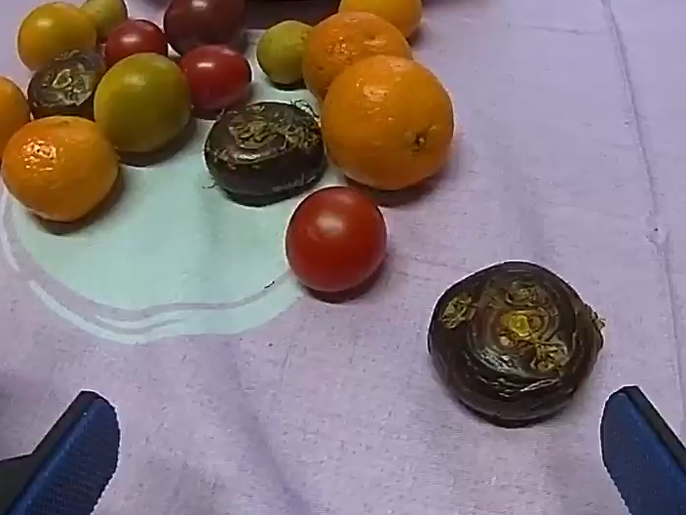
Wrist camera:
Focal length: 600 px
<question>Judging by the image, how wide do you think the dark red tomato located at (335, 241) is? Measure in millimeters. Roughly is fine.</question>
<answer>29</answer>
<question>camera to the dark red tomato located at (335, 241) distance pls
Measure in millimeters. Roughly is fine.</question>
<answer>170</answer>
